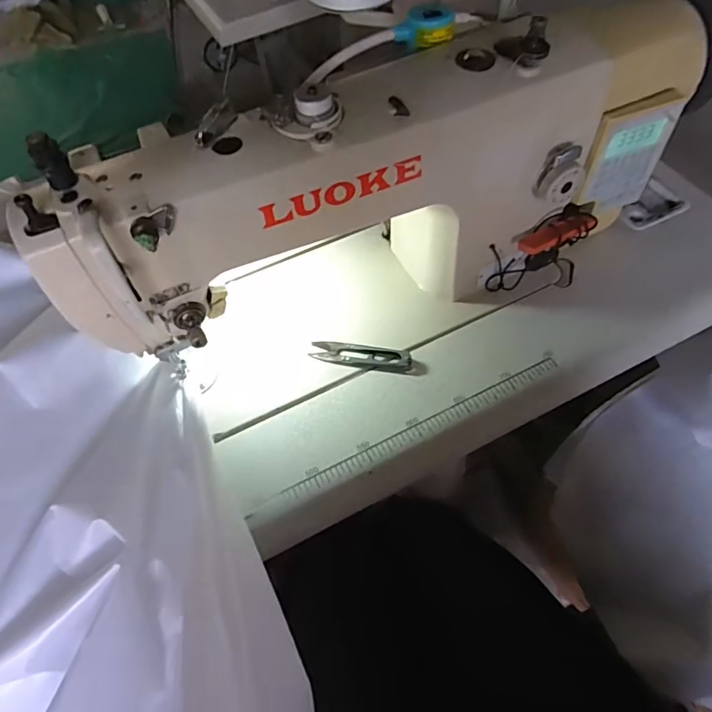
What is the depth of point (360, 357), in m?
0.490
